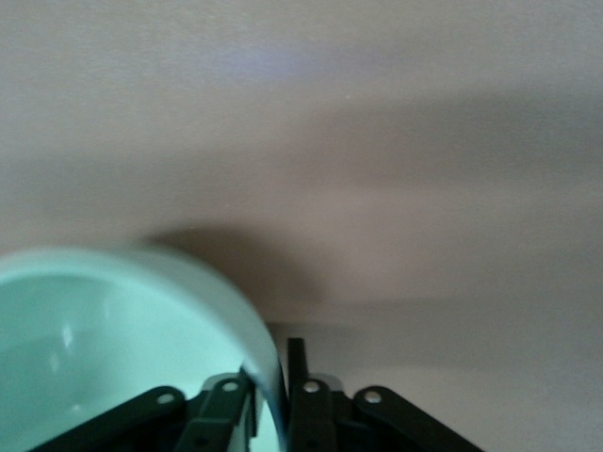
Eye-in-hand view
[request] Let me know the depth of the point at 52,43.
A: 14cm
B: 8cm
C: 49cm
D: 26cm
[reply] A
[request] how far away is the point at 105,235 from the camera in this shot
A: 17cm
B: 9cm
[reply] A
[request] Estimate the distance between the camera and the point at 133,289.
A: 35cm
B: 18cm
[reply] B
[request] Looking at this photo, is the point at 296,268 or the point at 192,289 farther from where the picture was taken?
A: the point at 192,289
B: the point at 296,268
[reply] B
